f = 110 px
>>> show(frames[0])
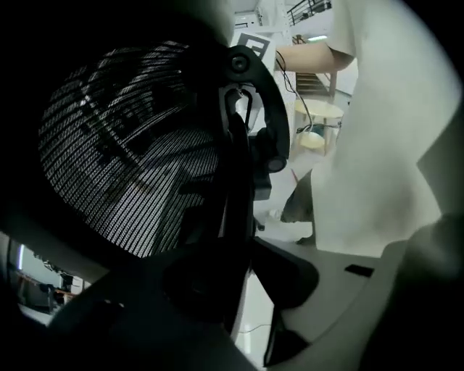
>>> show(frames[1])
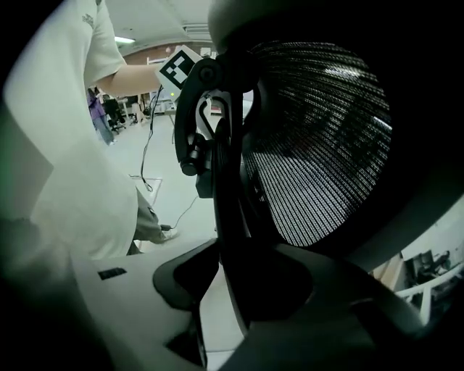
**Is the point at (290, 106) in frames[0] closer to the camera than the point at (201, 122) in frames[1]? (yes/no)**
no

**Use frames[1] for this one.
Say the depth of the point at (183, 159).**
about 0.194 metres

